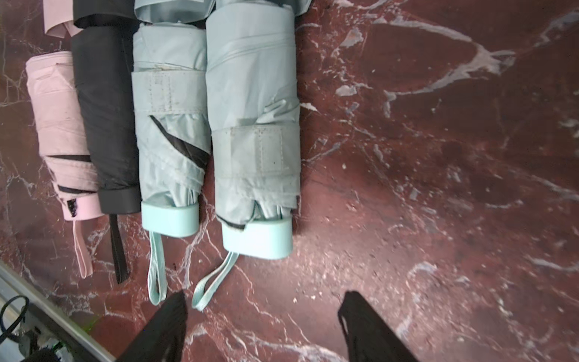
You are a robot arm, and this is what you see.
For this image, is the camera closer to pixel (485,166) or not, when compared with pixel (210,150)?
Yes
What's the distance to pixel (67,206) from the camera position?
Around 0.233 m
How far does pixel (463,38) lie from the point of view of this shot?
Around 0.149 m
